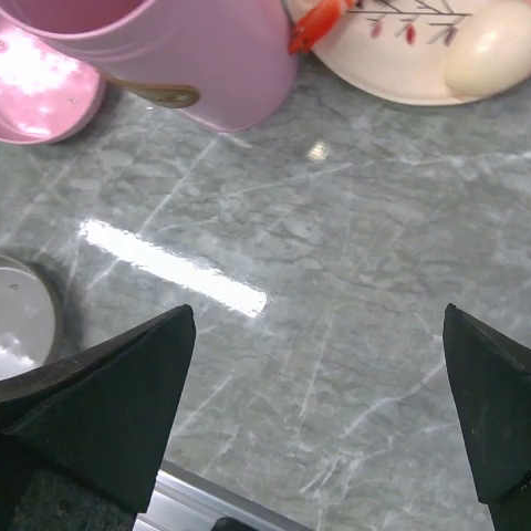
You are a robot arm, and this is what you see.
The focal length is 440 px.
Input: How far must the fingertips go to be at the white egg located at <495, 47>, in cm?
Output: 20.3
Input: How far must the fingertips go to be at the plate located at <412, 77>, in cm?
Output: 20.8
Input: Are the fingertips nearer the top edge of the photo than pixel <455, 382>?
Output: yes
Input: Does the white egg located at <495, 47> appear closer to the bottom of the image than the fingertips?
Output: no
